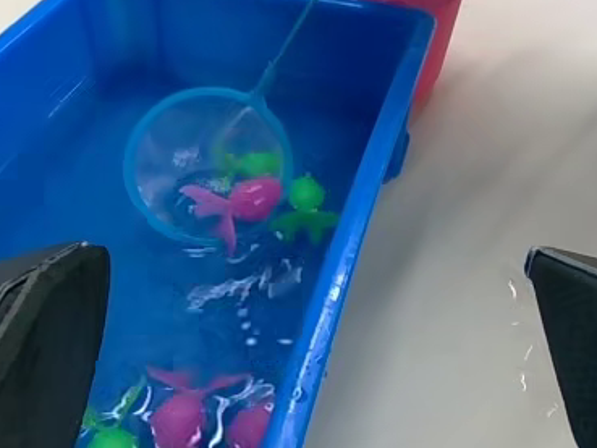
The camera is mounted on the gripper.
The segment joining the surface at [249, 238] and the surface at [78, 409] has a length of 211 mm.
From where the picture was taken, the surface at [0, 207] is about 299 mm away.
The scene depth at the surface at [249, 238] is 294 mm.
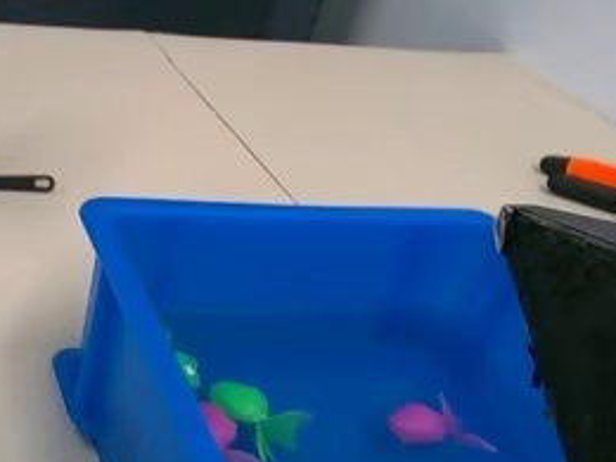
The segment joining the surface at [197, 231] and the surface at [392, 29] has a length of 777 mm.
From where the picture was taken, the surface at [534, 335] is about 101 mm away.
The scene depth at the surface at [614, 302] is 84 mm.
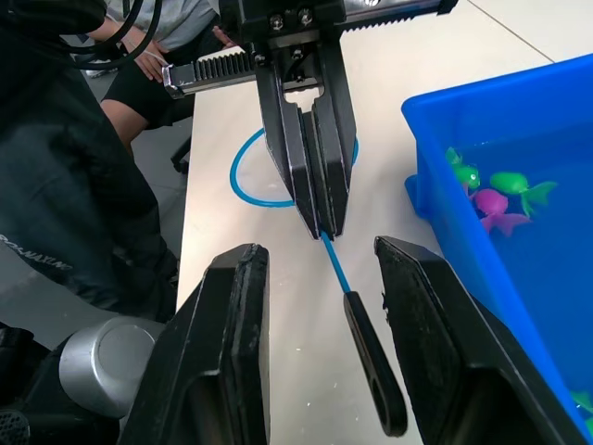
The segment joining the surface at [529, 47] and the surface at [284, 129] has a length of 387 mm.
From where the picture was taken, the surface at [113, 413] is about 314 mm away.
The scene depth at the surface at [529, 47] is 387 mm.
